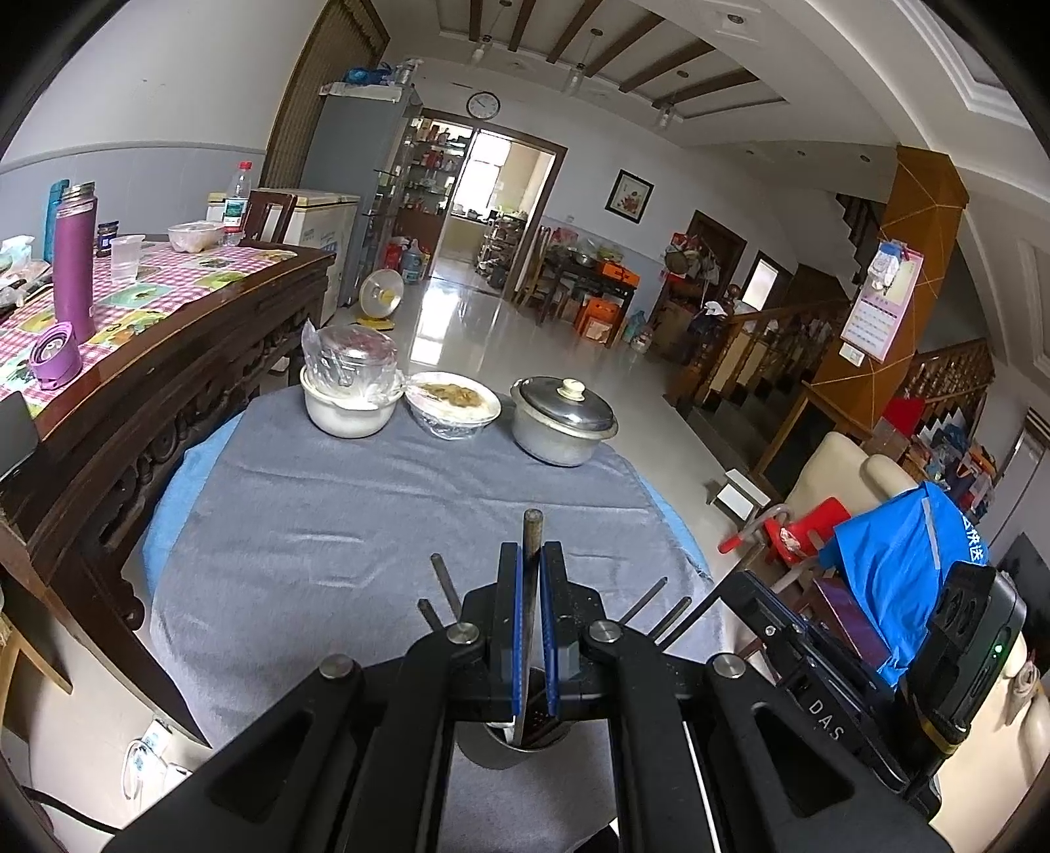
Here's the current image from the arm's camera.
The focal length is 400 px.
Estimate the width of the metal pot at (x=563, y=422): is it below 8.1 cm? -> no
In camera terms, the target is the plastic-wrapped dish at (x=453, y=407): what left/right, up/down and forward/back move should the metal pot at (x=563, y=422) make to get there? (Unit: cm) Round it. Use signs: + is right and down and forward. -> -21, -4, 7
